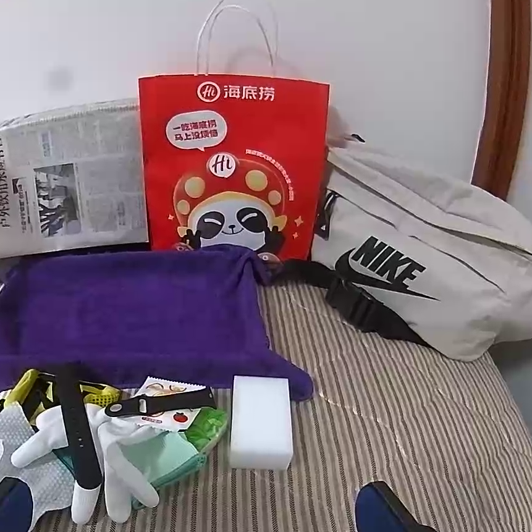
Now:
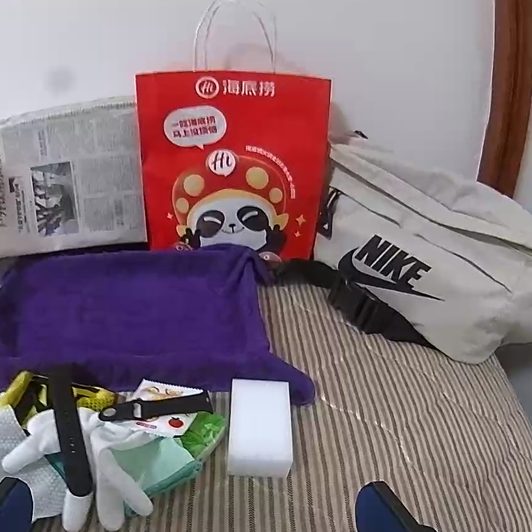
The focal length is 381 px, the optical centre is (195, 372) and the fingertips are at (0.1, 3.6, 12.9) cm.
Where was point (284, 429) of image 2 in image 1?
[284, 424]
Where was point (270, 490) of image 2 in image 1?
[272, 483]
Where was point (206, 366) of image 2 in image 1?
[208, 364]
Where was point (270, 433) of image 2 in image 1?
[271, 427]
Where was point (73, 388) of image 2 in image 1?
[79, 385]
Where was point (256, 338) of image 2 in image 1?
[255, 336]
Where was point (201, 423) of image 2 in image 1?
[205, 418]
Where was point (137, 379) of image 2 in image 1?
[141, 376]
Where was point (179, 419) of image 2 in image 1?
[183, 414]
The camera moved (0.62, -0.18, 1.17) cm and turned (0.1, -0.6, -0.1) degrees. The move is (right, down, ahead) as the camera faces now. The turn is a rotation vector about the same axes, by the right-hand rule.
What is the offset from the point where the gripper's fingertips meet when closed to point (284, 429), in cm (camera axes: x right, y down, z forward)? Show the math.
In image 1: (284, 424)
Lens distortion: small
With the camera's turn undone = (284, 424) rotated by (-0.1, 0.6, 0.1) degrees = (288, 425)
Shift in x = 288 - 284 = 4 px, too small to triangulate
Depth ≈ 29.4 cm
Right of the camera ≈ 7.1 cm
Down from the camera ≈ 4.5 cm
Offset = (right, down, depth) - fingertips = (7.1, 4.5, 29.4) - (0.1, 3.6, 12.9) = (7.0, 0.9, 16.5) cm
Would closing now pinch that exact spot? no
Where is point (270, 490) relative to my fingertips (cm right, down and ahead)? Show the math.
In image 1: (272, 483)
Lens distortion: small
With the camera's turn undone = (272, 483) rotated by (-0.1, 0.6, 0.1) degrees = (276, 484)
Shift in x = 276 - 270 = 6 px, too small to triangulate
Depth ≈ 29.1 cm
Right of the camera ≈ 6.1 cm
Down from the camera ≈ 9.5 cm
Offset = (right, down, depth) - fingertips = (6.1, 9.5, 29.1) - (0.1, 3.6, 12.9) = (6.0, 5.9, 16.2) cm
Would closing now pinch that exact spot? no
